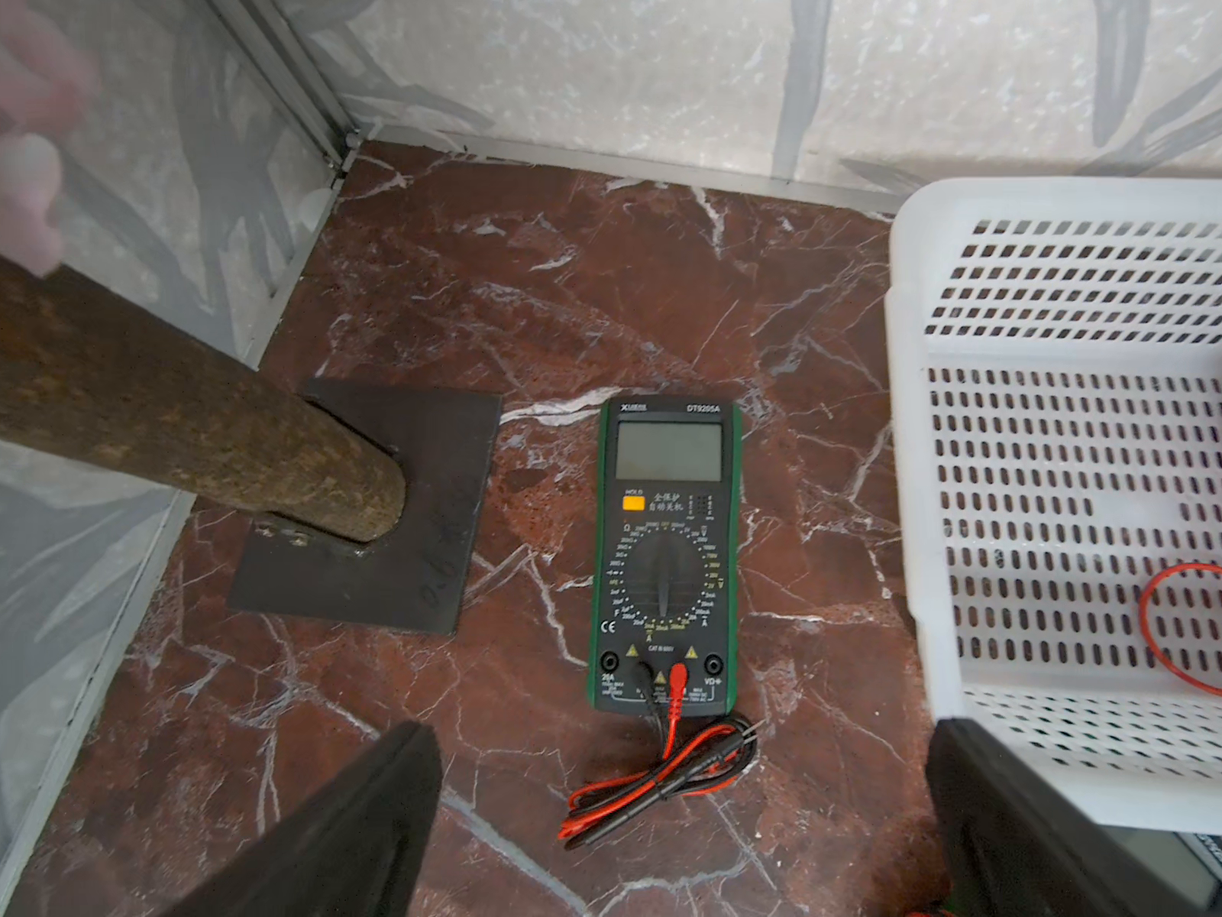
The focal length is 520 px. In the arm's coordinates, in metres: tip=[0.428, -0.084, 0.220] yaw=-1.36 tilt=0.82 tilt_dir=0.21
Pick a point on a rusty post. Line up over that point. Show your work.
Rusty post: at (92, 383)
Spot straight below the gripper: (684, 690)
Offset right in the image ≈ -0.175 m
Offset up in the image ≈ 0.087 m
Image right, in the arm's axes = (cos(yaw), sin(yaw)) = (cos(-1.36), sin(-1.36)) = (0.209, -0.978)
Image up, in the arm's axes = (-sin(yaw), cos(yaw)) = (0.978, 0.209)
Move = offset right × image right + offset up × image up = -0.175 × (0.209, -0.978) + 0.087 × (0.978, 0.209) = (0.049, 0.189) m
Target = tip + move = (0.428, -0.084) + (0.049, 0.189) = (0.477, 0.105) m
Length of the move = √(0.049² + 0.189²) = 0.195 m
Lined up before the move (within 0.02 m)? 0.195 ≥ 0.02, so no
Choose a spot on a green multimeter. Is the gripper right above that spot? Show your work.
Green multimeter: at (667, 441)
Spot straight below the gripper: (684, 690)
Offset right in the image ≈ -0.009 m
Offset up in the image ≈ 0.129 m
Image right, in the arm's axes = (cos(yaw), sin(yaw)) = (cos(-1.36), sin(-1.36)) = (0.209, -0.978)
Image up, in the arm's axes = (-sin(yaw), cos(yaw)) = (0.978, 0.209)
Move = offset right × image right + offset up × image up = -0.009 × (0.209, -0.978) + 0.129 × (0.978, 0.209) = (0.124, 0.036) m
Target = tip + move = (0.428, -0.084) + (0.124, 0.036) = (0.552, -0.048) m
Length of the move = √(0.124² + 0.036²) = 0.129 m
Lined up (within 0.02 m)? 0.129 ≥ 0.02, so no
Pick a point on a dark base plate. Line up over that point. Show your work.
Dark base plate: at (392, 584)
Spot straight below the gripper: (684, 690)
Offset right in the image ≈ -0.176 m
Offset up in the image ≈ 0.054 m
Image right, in the arm's axes = (cos(yaw), sin(yaw)) = (cos(-1.36), sin(-1.36)) = (0.209, -0.978)
Image up, in the arm's axes = (-sin(yaw), cos(yaw)) = (0.978, 0.209)
Move = offset right × image right + offset up × image up = -0.176 × (0.209, -0.978) + 0.054 × (0.978, 0.209) = (0.016, 0.183) m
Target = tip + move = (0.428, -0.084) + (0.016, 0.183) = (0.444, 0.099) m
Length of the move = √(0.016² + 0.183²) = 0.184 m
Lined up before the move (within 0.02 m)? 0.184 ≥ 0.02, so no
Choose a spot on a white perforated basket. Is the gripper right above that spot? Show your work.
White perforated basket: at (1094, 307)
Spot straight below the gripper: (684, 690)
Offset right in the image ≈ 0.250 m
Offset up in the image ≈ 0.199 m
Image right, in the arm's axes = (cos(yaw), sin(yaw)) = (cos(-1.36), sin(-1.36)) = (0.209, -0.978)
Image up, in the arm's axes = (-sin(yaw), cos(yaw)) = (0.978, 0.209)
Move = offset right × image right + offset up × image up = 0.250 × (0.209, -0.978) + 0.199 × (0.978, 0.209) = (0.247, -0.203) m
Target = tip + move = (0.428, -0.084) + (0.247, -0.203) = (0.675, -0.287) m
Length of the move = √(0.247² + (-0.203)²) = 0.320 m
Lined up (within 0.02 m)? 0.320 ≥ 0.02, so no
